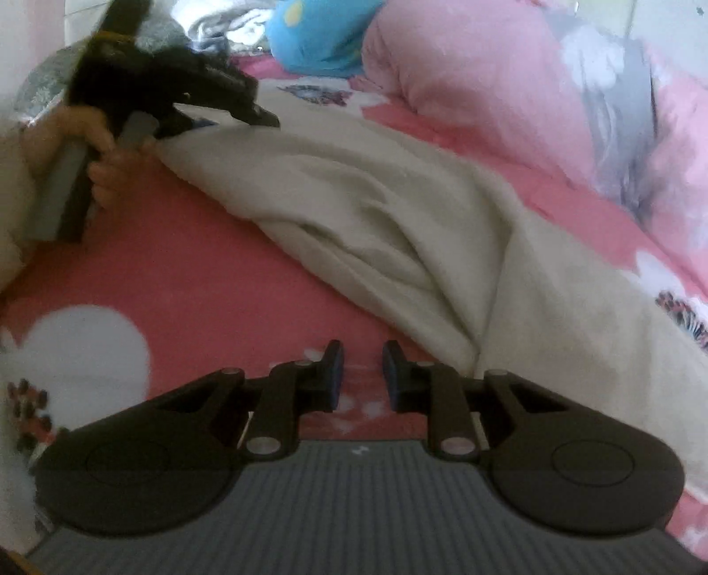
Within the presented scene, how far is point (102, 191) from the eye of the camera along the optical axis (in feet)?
0.622

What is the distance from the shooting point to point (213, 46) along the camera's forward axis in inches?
19.79

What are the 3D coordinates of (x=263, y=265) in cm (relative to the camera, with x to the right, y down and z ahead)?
(-5.6, -0.5, 19.0)

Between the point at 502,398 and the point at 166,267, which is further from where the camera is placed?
the point at 166,267

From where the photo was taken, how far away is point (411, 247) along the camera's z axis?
206 millimetres

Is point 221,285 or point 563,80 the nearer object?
point 221,285

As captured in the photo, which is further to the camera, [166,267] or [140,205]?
[140,205]

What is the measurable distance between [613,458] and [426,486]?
0.126 ft

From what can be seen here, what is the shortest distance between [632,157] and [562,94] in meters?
0.137

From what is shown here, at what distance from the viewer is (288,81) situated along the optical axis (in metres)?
0.526

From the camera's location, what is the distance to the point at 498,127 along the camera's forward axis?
365 millimetres

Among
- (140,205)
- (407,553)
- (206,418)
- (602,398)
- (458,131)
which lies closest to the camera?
(407,553)

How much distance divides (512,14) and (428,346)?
0.478 meters

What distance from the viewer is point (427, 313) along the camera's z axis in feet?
0.583

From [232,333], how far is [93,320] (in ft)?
0.286

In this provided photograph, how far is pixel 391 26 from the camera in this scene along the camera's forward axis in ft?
1.260

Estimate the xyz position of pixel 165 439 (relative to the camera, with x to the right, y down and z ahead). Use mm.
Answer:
(-39, 33, 52)

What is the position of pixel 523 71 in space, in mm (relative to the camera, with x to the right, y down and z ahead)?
(204, -253, 319)

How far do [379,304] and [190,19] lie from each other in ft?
2.811

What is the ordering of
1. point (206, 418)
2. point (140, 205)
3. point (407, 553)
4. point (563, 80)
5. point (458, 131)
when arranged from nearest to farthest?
point (407, 553) → point (206, 418) → point (140, 205) → point (563, 80) → point (458, 131)

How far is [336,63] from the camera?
0.508 meters

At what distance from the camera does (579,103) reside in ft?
0.987

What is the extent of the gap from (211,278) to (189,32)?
0.785m
